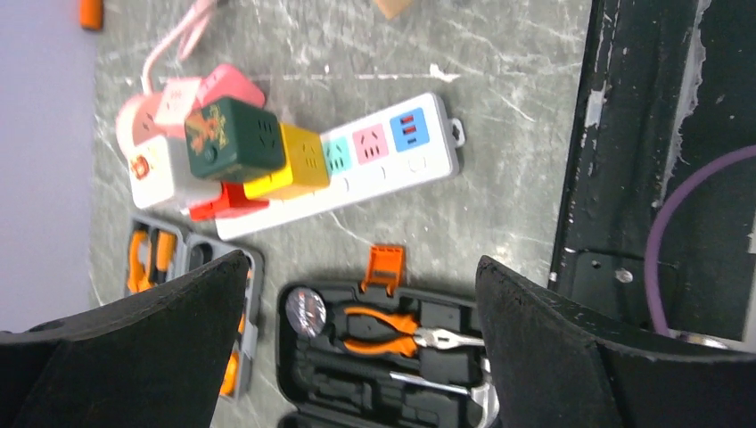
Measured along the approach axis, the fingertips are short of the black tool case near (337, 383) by 0.039 m.
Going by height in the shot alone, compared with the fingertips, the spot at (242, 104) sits higher.
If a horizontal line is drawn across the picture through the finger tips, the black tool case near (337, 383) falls below it.
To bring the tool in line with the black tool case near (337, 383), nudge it left.
